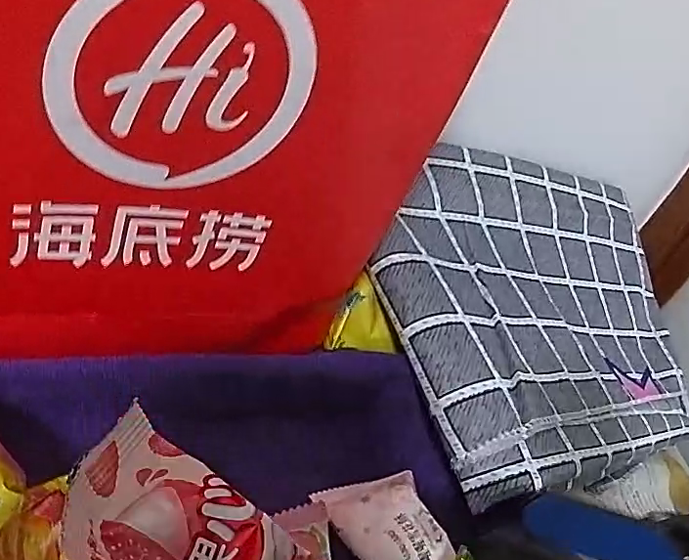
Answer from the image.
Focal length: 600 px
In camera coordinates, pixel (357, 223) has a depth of 26 centimetres.
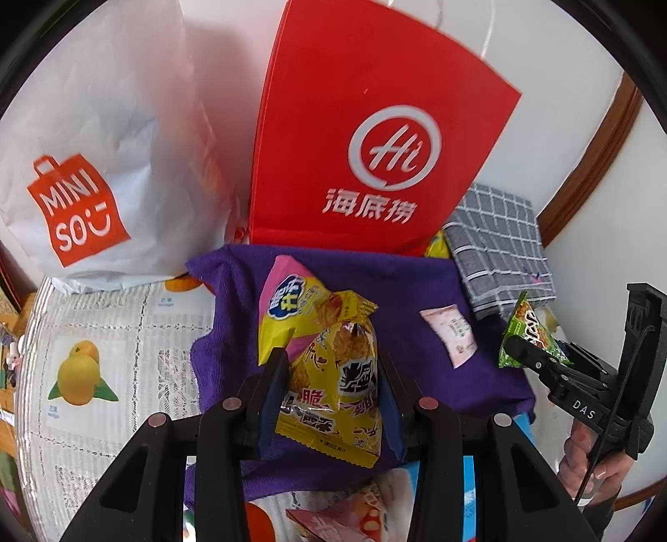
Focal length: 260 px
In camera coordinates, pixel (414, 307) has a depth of 29 centimetres.
